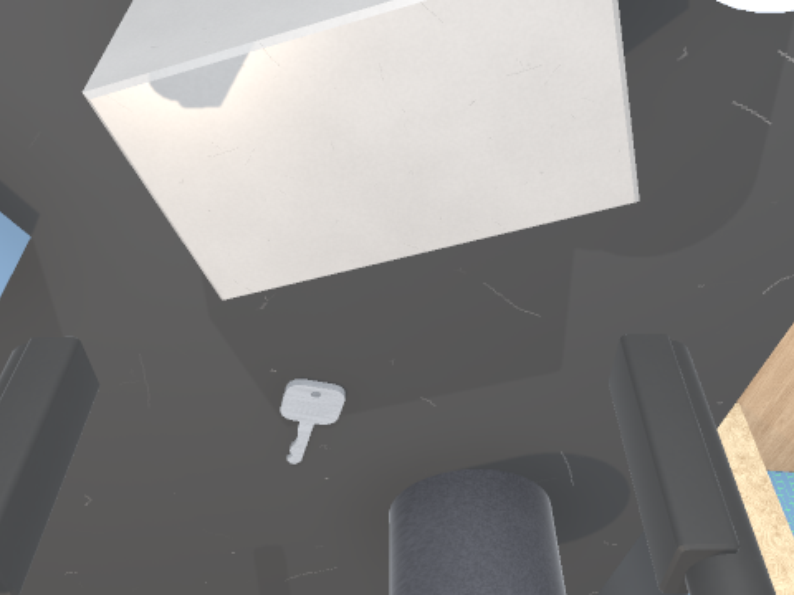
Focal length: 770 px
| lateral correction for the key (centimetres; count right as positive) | -3 |
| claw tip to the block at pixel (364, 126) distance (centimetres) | 6 |
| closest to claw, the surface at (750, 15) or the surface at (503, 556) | surface at (750, 15) |
